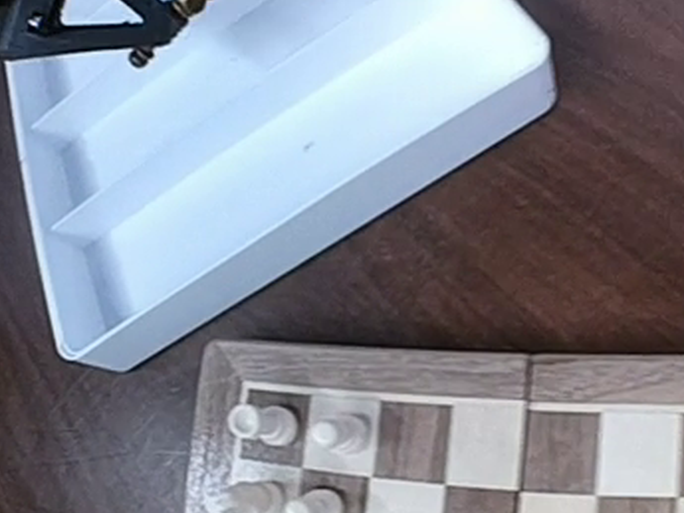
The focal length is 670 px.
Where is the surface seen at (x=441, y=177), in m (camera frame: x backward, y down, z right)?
(-0.308, -0.037, 0.046)

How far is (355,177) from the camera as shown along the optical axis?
27.9cm

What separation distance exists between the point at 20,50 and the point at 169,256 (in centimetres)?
13.3

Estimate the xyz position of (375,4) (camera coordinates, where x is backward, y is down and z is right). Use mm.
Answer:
(-349, -137, 18)

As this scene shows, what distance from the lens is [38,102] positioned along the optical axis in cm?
40.6

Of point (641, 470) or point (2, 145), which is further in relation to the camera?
point (2, 145)

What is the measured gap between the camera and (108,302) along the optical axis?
35.4 cm

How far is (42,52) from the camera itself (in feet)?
0.887

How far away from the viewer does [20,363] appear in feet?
1.226

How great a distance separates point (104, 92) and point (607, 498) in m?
0.353

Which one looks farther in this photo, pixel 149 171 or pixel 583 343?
pixel 149 171

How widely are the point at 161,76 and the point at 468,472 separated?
0.292 meters

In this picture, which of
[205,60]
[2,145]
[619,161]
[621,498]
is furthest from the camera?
[2,145]

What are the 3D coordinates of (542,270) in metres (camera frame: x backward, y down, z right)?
(-0.278, 0.006, 0.085)

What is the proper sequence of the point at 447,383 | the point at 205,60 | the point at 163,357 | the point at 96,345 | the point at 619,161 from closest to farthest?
the point at 447,383
the point at 619,161
the point at 96,345
the point at 163,357
the point at 205,60

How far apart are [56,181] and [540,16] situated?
29.1 cm

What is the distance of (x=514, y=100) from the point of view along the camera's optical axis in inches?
10.90

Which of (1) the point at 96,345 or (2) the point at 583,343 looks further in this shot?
(1) the point at 96,345

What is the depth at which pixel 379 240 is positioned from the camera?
1.019ft

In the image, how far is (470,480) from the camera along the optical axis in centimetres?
23.9

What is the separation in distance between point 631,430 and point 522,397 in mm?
43

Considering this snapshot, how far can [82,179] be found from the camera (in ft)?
1.286

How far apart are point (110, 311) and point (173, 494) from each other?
0.343 ft
